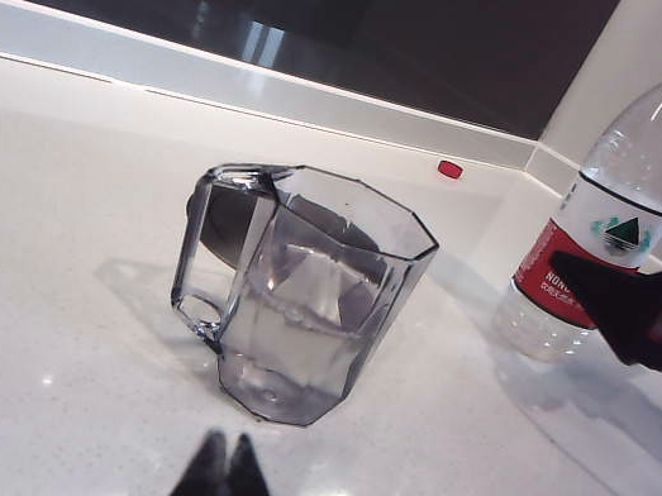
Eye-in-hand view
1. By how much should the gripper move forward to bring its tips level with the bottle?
Roughly 259 mm
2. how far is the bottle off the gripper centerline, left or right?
Right 216 mm
